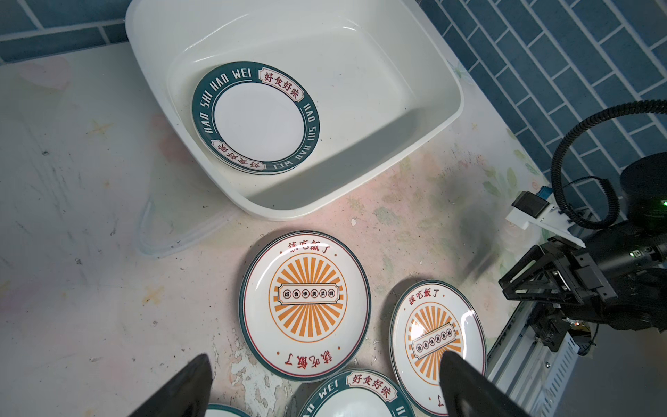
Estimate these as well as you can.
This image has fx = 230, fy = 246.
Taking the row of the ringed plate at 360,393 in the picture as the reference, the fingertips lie above it.
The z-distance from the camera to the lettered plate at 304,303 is 322 mm.
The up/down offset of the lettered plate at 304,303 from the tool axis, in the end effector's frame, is 151 mm down.
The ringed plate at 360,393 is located 269 mm from the end effector's fingertips.
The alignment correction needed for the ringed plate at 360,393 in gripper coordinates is 44 mm right and 238 mm down.
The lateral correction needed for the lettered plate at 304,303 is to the left.
